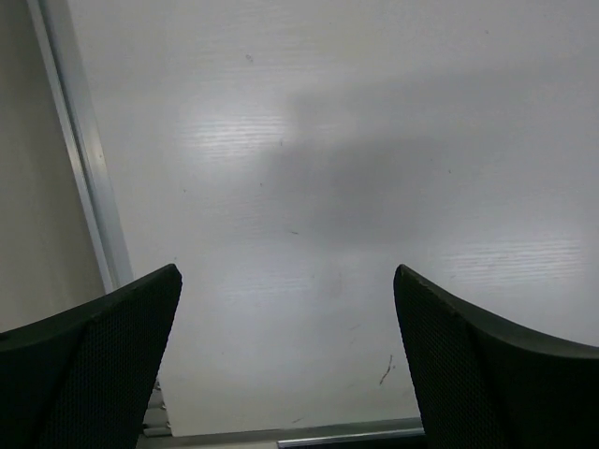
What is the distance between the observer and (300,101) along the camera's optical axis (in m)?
0.34

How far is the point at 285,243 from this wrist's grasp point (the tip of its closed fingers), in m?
0.23

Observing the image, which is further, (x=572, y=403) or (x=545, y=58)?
(x=545, y=58)

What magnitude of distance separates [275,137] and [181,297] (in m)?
0.20

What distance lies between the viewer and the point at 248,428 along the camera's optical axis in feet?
1.45

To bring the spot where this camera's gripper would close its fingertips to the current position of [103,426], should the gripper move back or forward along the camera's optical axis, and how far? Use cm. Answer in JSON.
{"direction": "back", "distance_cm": 5.9}

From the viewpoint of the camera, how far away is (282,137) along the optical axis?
353 mm

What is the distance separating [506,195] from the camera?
1.199 ft

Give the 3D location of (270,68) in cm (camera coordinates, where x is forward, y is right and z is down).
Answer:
(33.7, -2.7, -14.7)

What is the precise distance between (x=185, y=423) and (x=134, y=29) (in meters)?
0.43

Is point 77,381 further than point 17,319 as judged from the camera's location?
No

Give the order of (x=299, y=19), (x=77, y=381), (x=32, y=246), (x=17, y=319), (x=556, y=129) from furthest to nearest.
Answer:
(x=17, y=319) → (x=32, y=246) → (x=556, y=129) → (x=299, y=19) → (x=77, y=381)

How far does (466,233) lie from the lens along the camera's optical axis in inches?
14.82

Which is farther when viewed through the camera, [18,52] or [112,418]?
[18,52]

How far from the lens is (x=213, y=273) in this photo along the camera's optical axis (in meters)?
0.39

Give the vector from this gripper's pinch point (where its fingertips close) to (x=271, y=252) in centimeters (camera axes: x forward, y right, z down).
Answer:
(23.4, -2.3, 0.8)

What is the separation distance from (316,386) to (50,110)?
0.40m

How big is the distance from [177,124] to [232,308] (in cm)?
19.8

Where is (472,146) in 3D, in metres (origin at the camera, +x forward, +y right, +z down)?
(0.353, 0.167, -0.079)

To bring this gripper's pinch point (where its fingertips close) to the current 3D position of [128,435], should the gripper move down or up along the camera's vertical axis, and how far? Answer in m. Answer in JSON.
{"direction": "down", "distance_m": 0.042}

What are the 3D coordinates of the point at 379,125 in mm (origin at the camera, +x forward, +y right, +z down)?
(350, 76, -97)

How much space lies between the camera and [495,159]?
357 millimetres

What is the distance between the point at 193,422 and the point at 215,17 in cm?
44.3

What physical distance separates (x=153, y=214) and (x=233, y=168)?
3.81 inches

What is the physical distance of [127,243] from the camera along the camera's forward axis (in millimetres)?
383

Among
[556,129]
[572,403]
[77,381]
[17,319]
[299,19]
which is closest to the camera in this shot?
[572,403]

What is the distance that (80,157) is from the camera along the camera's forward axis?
1.201 feet
